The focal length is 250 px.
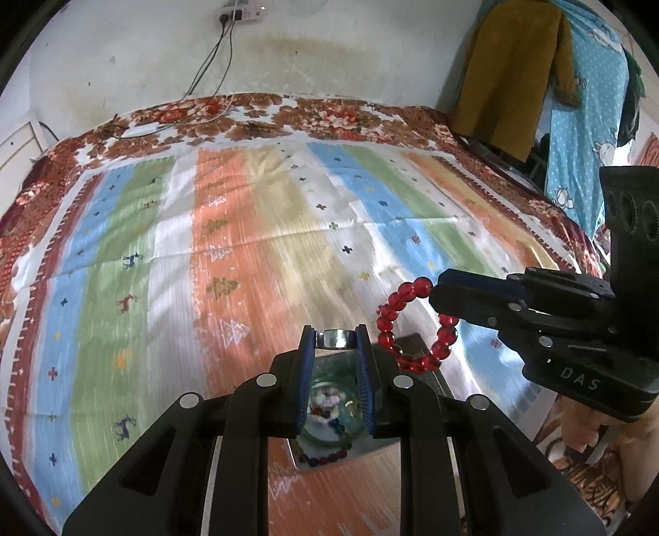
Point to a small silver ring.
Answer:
(335,337)

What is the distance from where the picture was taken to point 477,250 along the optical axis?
1.570 feet

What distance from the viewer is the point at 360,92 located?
3.173 feet

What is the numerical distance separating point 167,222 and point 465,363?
50.3 centimetres

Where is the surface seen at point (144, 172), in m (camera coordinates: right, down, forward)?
(-0.463, -0.243, 0.455)

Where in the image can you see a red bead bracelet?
[414,325]

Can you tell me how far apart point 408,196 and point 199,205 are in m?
0.457

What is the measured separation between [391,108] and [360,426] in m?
1.256

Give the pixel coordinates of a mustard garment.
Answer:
(511,78)

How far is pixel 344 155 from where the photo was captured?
26.49 inches

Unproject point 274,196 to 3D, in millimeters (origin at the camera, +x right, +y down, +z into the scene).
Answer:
(-115, -145, 461)

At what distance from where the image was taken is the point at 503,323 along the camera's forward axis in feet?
0.326

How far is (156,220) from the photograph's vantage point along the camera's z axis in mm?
358

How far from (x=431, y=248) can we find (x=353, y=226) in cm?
15.2

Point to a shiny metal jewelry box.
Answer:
(443,381)

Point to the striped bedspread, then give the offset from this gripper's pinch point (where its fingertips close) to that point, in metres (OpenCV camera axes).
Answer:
[173,264], offset (-0.230, -0.047, 0.179)

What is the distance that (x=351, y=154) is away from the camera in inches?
27.26

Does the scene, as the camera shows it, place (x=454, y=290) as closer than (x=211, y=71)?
Yes

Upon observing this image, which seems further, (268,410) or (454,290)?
(454,290)

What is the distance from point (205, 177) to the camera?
0.471m

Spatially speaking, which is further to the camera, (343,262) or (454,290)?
(343,262)

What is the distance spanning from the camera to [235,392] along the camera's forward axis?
0.230 ft
